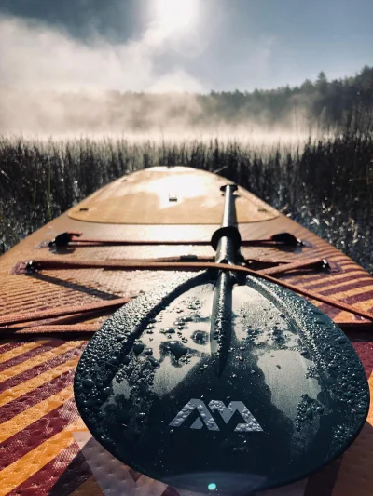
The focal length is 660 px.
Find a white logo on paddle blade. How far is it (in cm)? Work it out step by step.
Location: (210, 419)
Edges: (178, 413), (257, 422)
Size in the image = √((257 − 178)² + (422 − 413)²) = 80 px
Real size ≈ 5.5 cm
Distance from the camera = focal length × real size ÷ size in the image = 660 × 5.5 ÷ 80 = 45.4 cm
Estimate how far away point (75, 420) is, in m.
0.486
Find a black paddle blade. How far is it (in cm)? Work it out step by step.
Location: (223, 387)
Edges: (75, 379), (368, 395)
Size in the image = √((368 − 75)² + (395 − 379)²) = 293 px
Real size ≈ 21.0 cm
Distance from the camera = focal length × real size ÷ size in the image = 660 × 21.0 ÷ 293 = 47.3 cm
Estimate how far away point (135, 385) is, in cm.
47.3
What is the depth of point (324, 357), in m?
0.492
